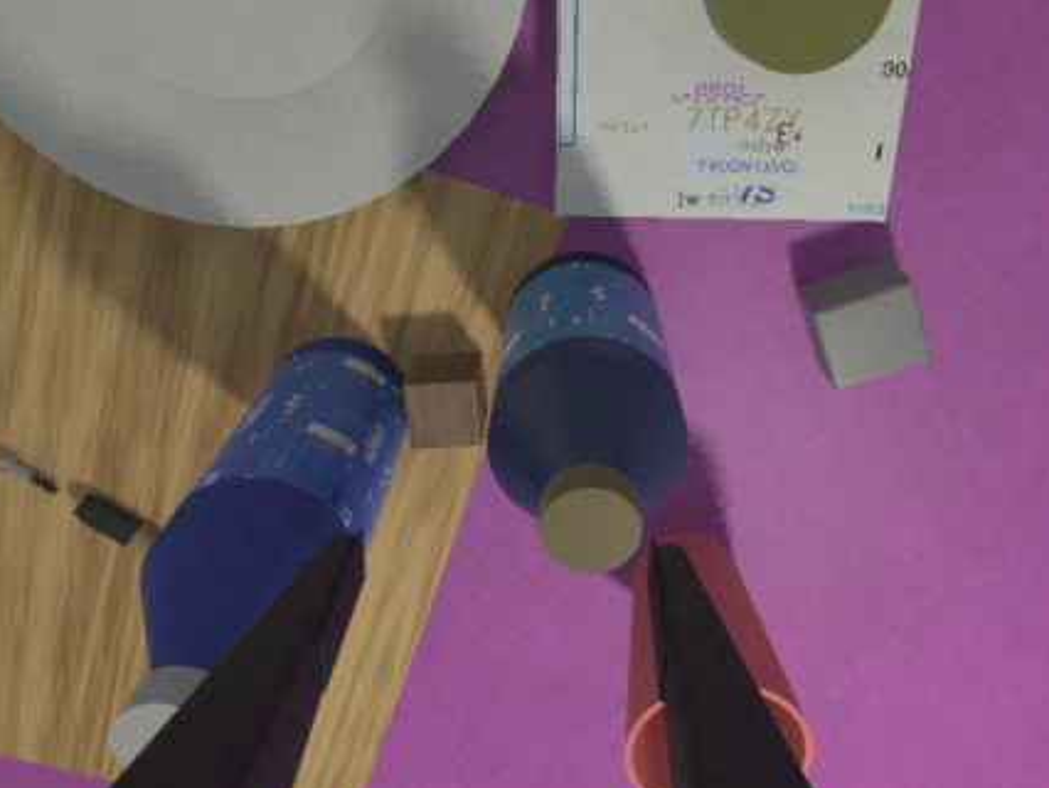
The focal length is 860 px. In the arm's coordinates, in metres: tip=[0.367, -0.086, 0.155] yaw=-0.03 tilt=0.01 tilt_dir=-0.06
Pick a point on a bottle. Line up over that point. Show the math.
Bottle: at (587, 410)
Going straight down, the gripper lands at: (543, 202)
Offset right in the picture: about 0.018 m
Offset up in the picture: about -0.032 m
Picture right, in the arm's axes = (cos(yaw), sin(yaw)) = (cos(-0.03), sin(-0.03)) = (1.000, -0.030)
Picture up, in the arm's axes = (-sin(yaw), cos(yaw)) = (0.030, 1.000)
Move = offset right * picture right + offset up * picture up = 0.018 * (1.000, -0.030) + (-0.032) * (0.030, 1.000) = (0.017, -0.033) m
Goal = tip + move = (0.367, -0.086) + (0.017, -0.033) = (0.384, -0.119) m
Length of the move = sqrt(0.017^2 + (-0.033)^2) = 0.037 m
Already lined up (within 0.02 m)? 0.037 >= 0.02, so no
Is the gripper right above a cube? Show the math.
Cube: at (446, 400)
Going straight down, the gripper lands at: (543, 202)
Offset right in the picture: about -0.040 m
Offset up in the picture: about -0.080 m
Picture right, in the arm's axes = (cos(yaw), sin(yaw)) = (cos(-0.03), sin(-0.03)) = (1.000, -0.030)
Picture up, in the arm's axes = (-sin(yaw), cos(yaw)) = (0.030, 1.000)
Move = offset right * picture right + offset up * picture up = -0.040 * (1.000, -0.030) + (-0.080) * (0.030, 1.000) = (-0.042, -0.079) m
Goal = tip + move = (0.367, -0.086) + (-0.042, -0.079) = (0.325, -0.165) m
Length of the move = sqrt((-0.042)^2 + (-0.079)^2) = 0.089 m
Lined up (within 0.02 m)? 0.089 >= 0.02, so no
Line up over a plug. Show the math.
Plug: at (114, 523)
Going straight down, the gripper lands at: (543, 202)
Offset right in the picture: about -0.207 m
Offset up in the picture: about -0.163 m
Picture right, in the arm's axes = (cos(yaw), sin(yaw)) = (cos(-0.03), sin(-0.03)) = (1.000, -0.030)
Picture up, in the arm's axes = (-sin(yaw), cos(yaw)) = (0.030, 1.000)
Move = offset right * picture right + offset up * picture up = -0.207 * (1.000, -0.030) + (-0.163) * (0.030, 1.000) = (-0.212, -0.157) m
Goal = tip + move = (0.367, -0.086) + (-0.212, -0.157) = (0.155, -0.243) m
Length of the move = sqrt((-0.212)^2 + (-0.157)^2) = 0.264 m
Already lined up (within 0.02 m)? 0.264 >= 0.02, so no
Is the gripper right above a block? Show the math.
Block: at (863, 323)
Going straight down, the gripper lands at: (543, 202)
Offset right in the picture: about 0.135 m
Offset up in the picture: about -0.040 m
Picture right, in the arm's axes = (cos(yaw), sin(yaw)) = (cos(-0.03), sin(-0.03)) = (1.000, -0.030)
Picture up, in the arm's axes = (-sin(yaw), cos(yaw)) = (0.030, 1.000)
Move = offset right * picture right + offset up * picture up = 0.135 * (1.000, -0.030) + (-0.040) * (0.030, 1.000) = (0.134, -0.044) m
Goal = tip + move = (0.367, -0.086) + (0.134, -0.044) = (0.501, -0.130) m
Length of the move = sqrt(0.134^2 + (-0.044)^2) = 0.141 m
Lined up (within 0.02 m)? 0.141 >= 0.02, so no
